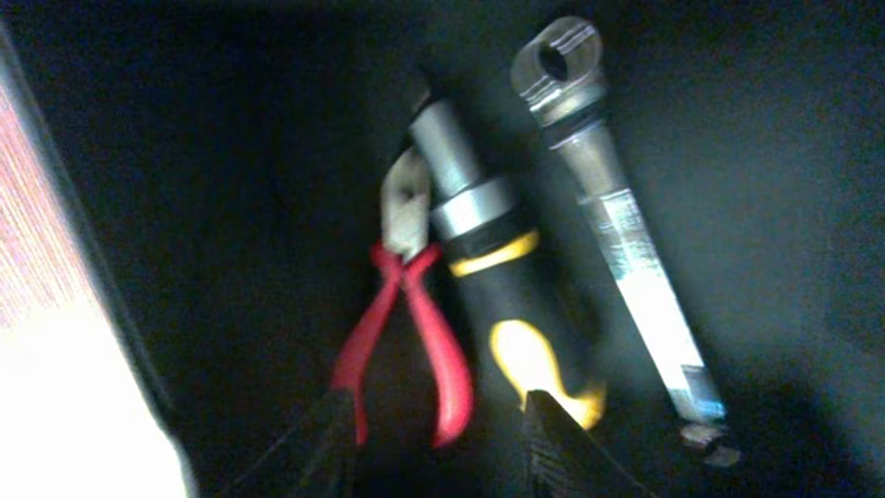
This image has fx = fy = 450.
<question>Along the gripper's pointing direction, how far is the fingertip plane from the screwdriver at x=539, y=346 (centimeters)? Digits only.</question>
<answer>3.7</answer>
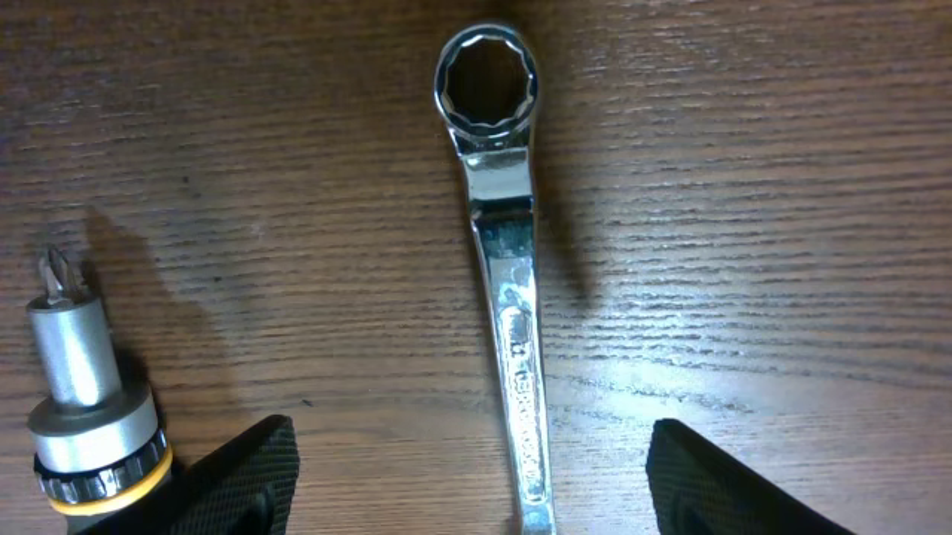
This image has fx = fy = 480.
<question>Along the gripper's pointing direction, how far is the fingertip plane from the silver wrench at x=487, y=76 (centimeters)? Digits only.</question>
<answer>2.2</answer>
